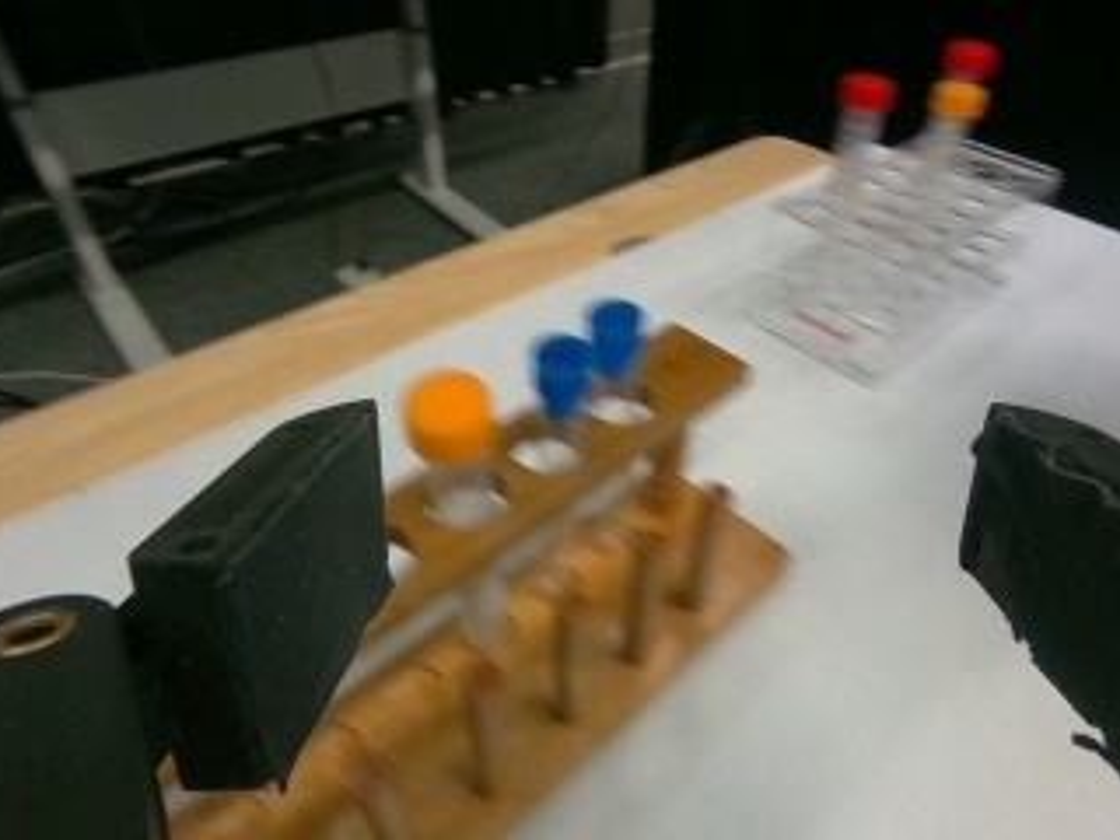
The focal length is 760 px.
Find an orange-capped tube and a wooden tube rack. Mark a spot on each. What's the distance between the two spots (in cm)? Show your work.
Orange-capped tube: at (449, 400), depth ≈ 17.5 cm
Wooden tube rack: at (561, 684), depth ≈ 21.8 cm
Offset in the image plane ≈ 8.3 cm
Depth offset = 21.8 - 17.5 = 4.3 cm
Distance = √(offset in the image plane² + depth offset²) = √(8.3² + 4.3²) = 9.3 cm
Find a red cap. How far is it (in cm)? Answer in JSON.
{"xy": [866, 89], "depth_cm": 35.3}
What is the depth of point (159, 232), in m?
1.713
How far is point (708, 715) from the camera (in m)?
0.253
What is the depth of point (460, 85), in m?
2.292
